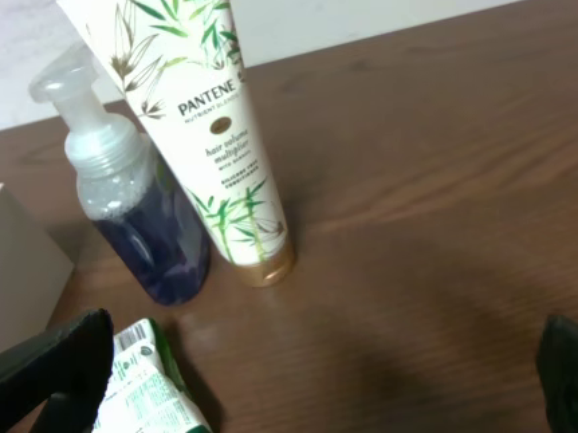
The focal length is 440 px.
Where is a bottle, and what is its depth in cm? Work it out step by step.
Position in the image: (134, 203)
Endpoints: (46, 68), (195, 294)
Apparent size = sqrt((195 - 46)**2 + (294 - 68)**2) = 271 px
Physical size ~ 16.8 cm
Depth = focal length * physical size / apparent size = 440 * 16.8 / 271 = 27.3 cm
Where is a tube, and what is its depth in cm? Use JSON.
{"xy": [146, 8], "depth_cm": 19.5}
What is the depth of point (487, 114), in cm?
40.5
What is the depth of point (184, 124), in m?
0.220
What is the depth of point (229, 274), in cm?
31.9
